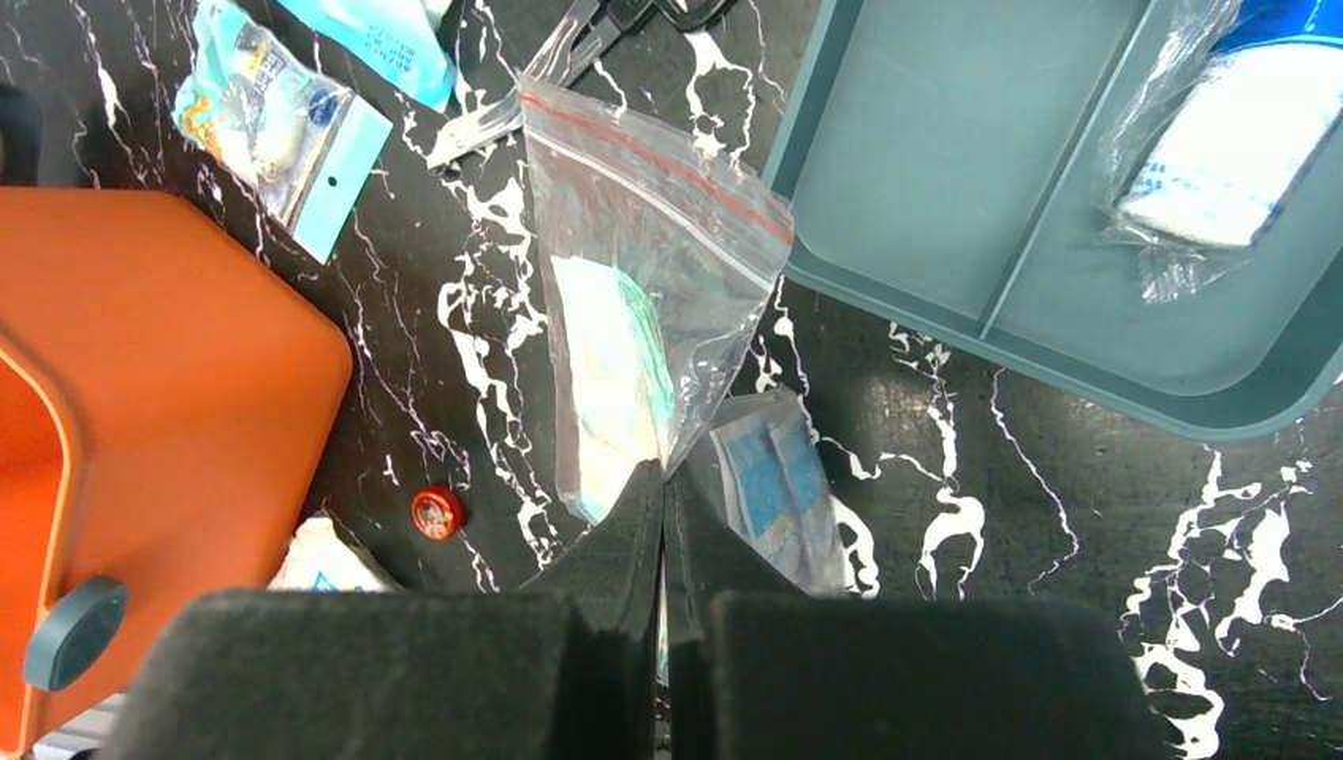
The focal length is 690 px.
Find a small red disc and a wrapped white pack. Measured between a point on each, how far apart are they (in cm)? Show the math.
Small red disc: pixel (437, 512), depth ≈ 32.7 cm
Wrapped white pack: pixel (1228, 133), depth ≈ 16.3 cm
Gap in the image plane ≈ 27.3 cm
Depth gap = 32.7 - 16.3 = 16.4 cm
Straight-line distance = √(gap in the image plane² + depth gap²) = √(27.3² + 16.4²) = 31.8 cm
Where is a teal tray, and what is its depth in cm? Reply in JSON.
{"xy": [951, 192], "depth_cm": 21.4}
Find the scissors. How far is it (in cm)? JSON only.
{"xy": [556, 48], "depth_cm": 25.1}
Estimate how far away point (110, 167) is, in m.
0.367
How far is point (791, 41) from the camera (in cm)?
22.2
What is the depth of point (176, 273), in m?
0.294
